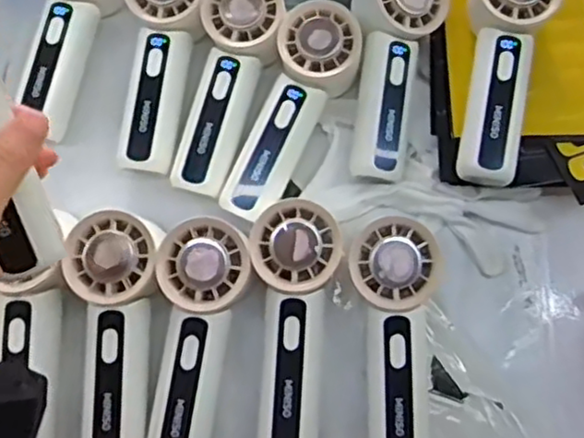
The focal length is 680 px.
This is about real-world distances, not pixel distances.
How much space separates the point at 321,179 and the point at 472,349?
15.6 centimetres

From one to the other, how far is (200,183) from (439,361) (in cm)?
20.2

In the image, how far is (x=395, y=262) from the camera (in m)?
0.42

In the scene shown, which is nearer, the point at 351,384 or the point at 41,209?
the point at 41,209

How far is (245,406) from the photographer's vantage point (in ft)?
1.53

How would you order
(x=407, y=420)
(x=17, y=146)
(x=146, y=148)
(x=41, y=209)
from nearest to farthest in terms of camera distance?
(x=17, y=146), (x=41, y=209), (x=407, y=420), (x=146, y=148)

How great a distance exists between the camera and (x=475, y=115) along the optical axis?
436 mm

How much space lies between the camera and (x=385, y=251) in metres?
0.42

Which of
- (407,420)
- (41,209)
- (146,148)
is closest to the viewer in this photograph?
(41,209)

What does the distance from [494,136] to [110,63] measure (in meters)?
0.29

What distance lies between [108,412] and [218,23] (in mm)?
263

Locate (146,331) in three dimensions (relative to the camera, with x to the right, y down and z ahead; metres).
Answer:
(-0.093, 0.072, 0.460)

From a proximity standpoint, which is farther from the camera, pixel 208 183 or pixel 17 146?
pixel 208 183

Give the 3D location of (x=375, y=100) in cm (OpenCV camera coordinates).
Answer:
(5.8, -8.3, 46.4)

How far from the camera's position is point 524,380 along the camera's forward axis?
46.0 cm

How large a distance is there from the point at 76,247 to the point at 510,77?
29.7 centimetres

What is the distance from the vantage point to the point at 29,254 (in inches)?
13.37

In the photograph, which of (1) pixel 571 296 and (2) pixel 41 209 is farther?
(1) pixel 571 296

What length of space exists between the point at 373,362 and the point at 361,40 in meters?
0.22

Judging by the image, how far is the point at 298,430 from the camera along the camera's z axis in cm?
43.3

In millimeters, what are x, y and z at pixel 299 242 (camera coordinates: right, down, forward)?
(5, 14, 429)

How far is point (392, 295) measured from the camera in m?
0.43

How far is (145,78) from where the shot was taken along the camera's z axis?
47.7cm
